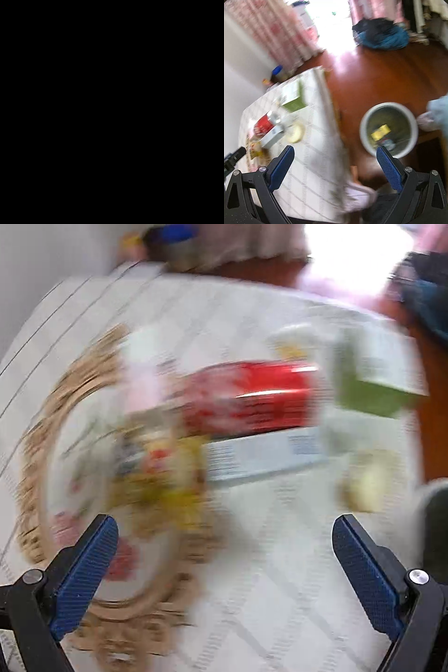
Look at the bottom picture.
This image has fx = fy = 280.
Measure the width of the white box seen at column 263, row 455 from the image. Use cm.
3.7
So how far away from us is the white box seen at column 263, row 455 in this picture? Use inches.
9.2
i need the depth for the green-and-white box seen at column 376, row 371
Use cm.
24.2
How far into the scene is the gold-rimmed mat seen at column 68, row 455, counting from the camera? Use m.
0.261
